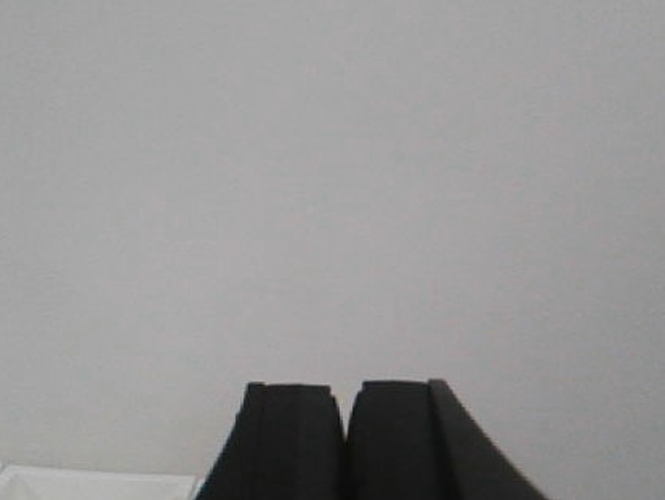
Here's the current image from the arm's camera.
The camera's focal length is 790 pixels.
Input: What's the depth to point (79, 125) (inches)? Just the number.
Output: 26.2
Input: Which is farther away in this picture, point (37, 226) or point (518, 487)?
Output: point (37, 226)
Input: Tell me how far into the scene point (377, 406) sits, measured from the camera. Report lengths in inches. Just the number.
Output: 4.1
Input: Point (128, 153) is less than 50 inches from camera, true?
Output: yes
Input: Quick one: depth of point (44, 209) (inches)? Just the number.
Output: 26.9
Input: Tell me the distance from the viewpoint to point (585, 16). Report lengths in inches. Just the number.
Output: 24.4
